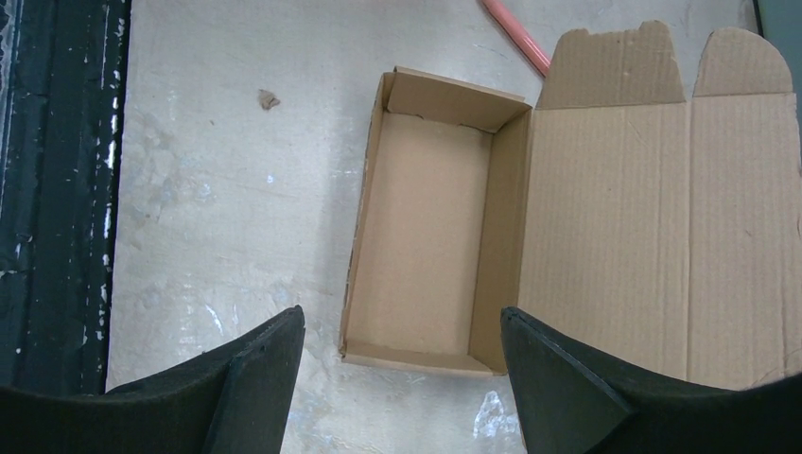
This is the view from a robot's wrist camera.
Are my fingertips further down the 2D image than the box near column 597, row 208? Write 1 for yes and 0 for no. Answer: 1
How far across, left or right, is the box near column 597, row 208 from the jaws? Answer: 4.5 inches to the right
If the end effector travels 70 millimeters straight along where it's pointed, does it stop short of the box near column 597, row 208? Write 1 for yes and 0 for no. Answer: 1
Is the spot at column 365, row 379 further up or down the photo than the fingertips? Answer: down
